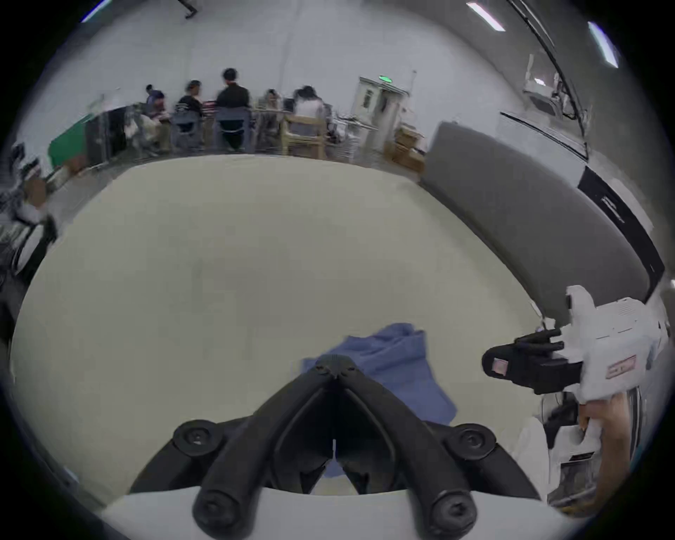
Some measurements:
* **point (180,219) farther than point (258,322) by:** 148 millimetres
* **viewer distance to point (205,144):** 2602 millimetres
* **dist point (380,115) to point (258,322):** 6976 millimetres
* **extra depth of point (206,168) over point (271,254):** 354 millimetres
* **point (410,120) z distance from camera:** 4889 millimetres
* **measured depth of point (380,115):** 4952 millimetres
